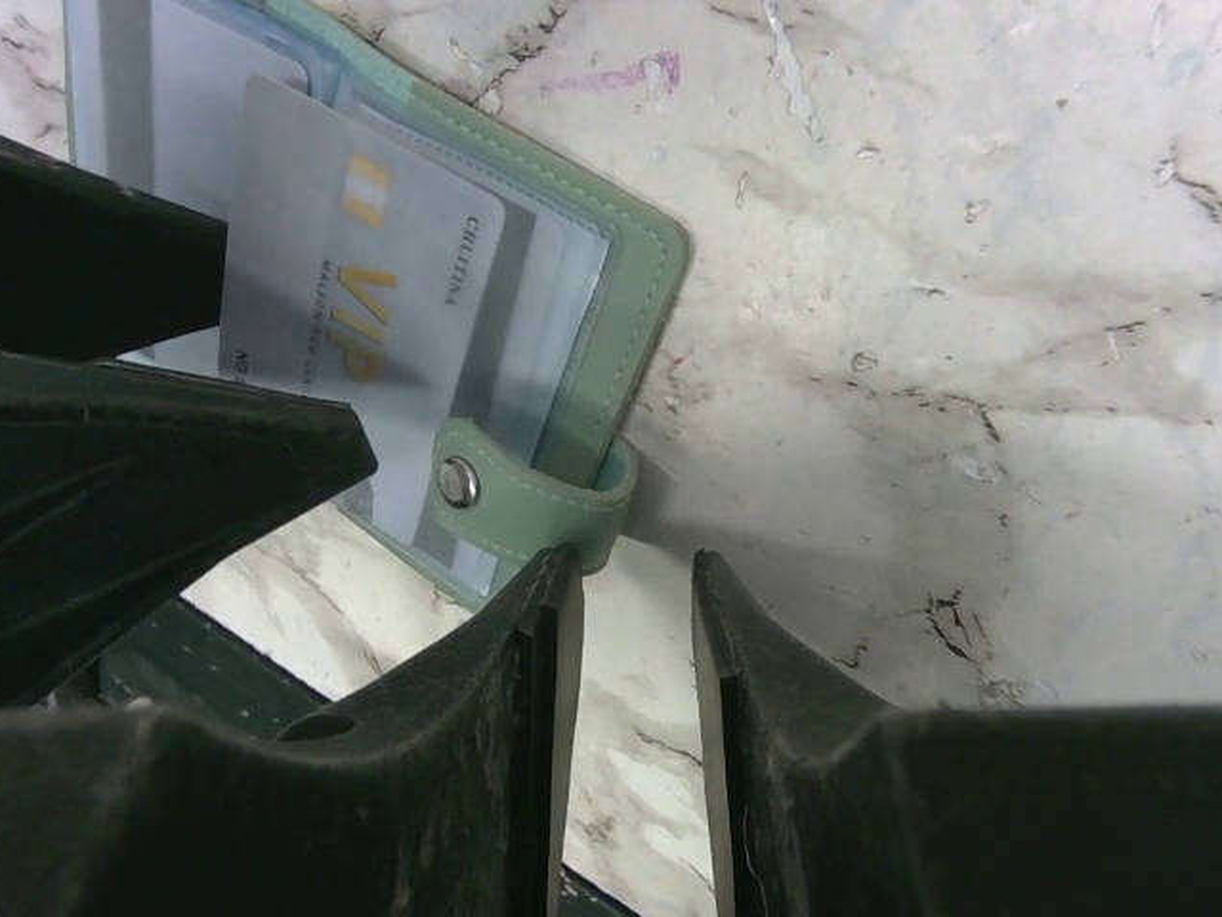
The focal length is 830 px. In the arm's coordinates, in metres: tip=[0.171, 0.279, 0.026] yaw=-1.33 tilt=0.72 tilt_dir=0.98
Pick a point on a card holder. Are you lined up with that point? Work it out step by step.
Card holder: at (531, 478)
Going straight down, the gripper lands at: (671, 540)
Offset right in the picture ≈ -0.015 m
Offset up in the picture ≈ 0.017 m
Picture right, in the arm's axes = (cos(yaw), sin(yaw)) = (cos(-1.33), sin(-1.33)) = (0.238, -0.971)
Picture up, in the arm's axes = (-sin(yaw), cos(yaw)) = (0.971, 0.238)
Move = offset right × picture right + offset up × picture up = -0.015 × (0.238, -0.971) + 0.017 × (0.971, 0.238) = (0.013, 0.019) m
Goal = tip + move = (0.171, 0.279) + (0.013, 0.019) = (0.184, 0.298) m
Distance to move = √(0.013² + 0.019²) = 0.023 m
Lined up (within 0.02 m)? 0.023 ≥ 0.02, so no
